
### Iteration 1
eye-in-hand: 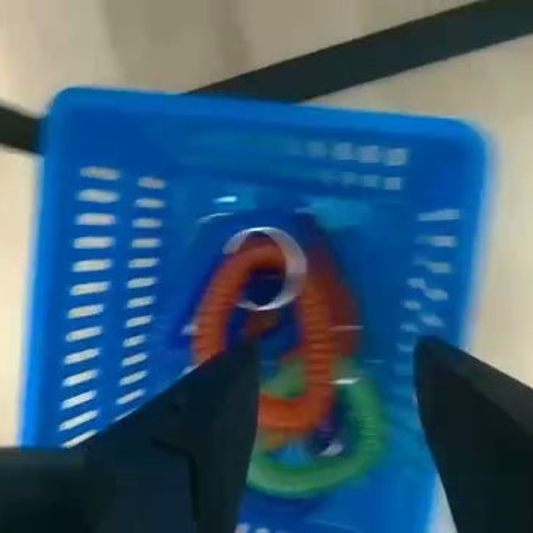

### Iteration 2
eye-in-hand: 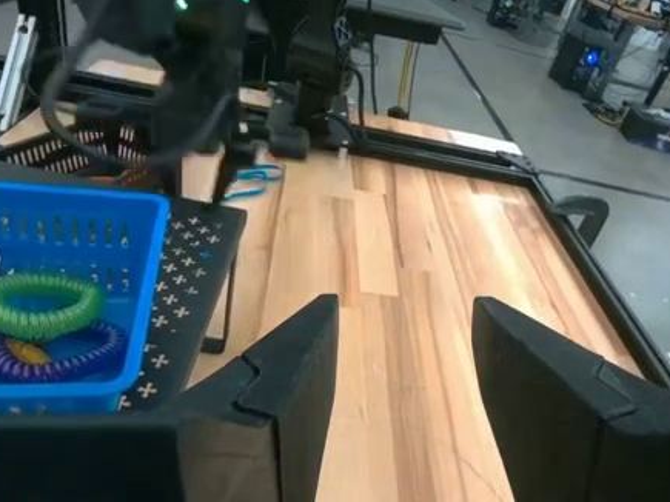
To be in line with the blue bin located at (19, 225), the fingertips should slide 169 millimetres to the left.
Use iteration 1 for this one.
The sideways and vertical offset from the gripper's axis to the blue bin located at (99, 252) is 73 millimetres to the left and 9 millimetres up.
